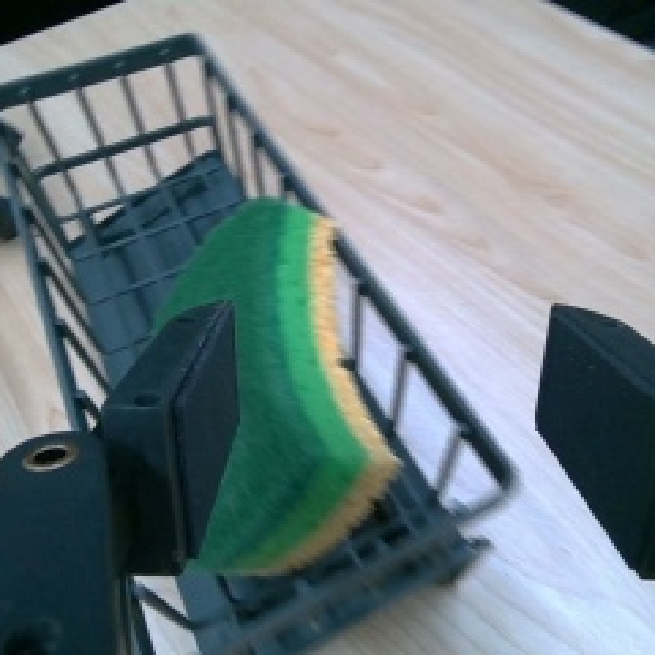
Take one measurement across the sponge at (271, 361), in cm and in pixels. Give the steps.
Physical size ≈ 10.2 cm
Edges: (244, 205), (307, 563)
Size in pixels = √((307 - 244)² + (563 - 205)²) = 364 px
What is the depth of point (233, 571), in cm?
14.4
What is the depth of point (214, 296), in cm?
17.2
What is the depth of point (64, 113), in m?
0.40
